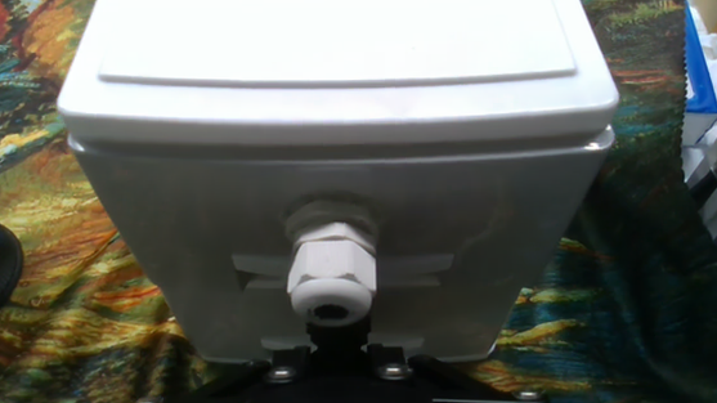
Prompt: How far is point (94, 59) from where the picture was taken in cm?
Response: 17.7 cm.

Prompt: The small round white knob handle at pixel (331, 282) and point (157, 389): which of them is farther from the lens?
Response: Point (157, 389).

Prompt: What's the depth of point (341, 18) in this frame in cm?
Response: 18.9 cm.

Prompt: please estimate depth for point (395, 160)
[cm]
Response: 17.8 cm.

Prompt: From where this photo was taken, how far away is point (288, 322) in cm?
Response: 28.7 cm.

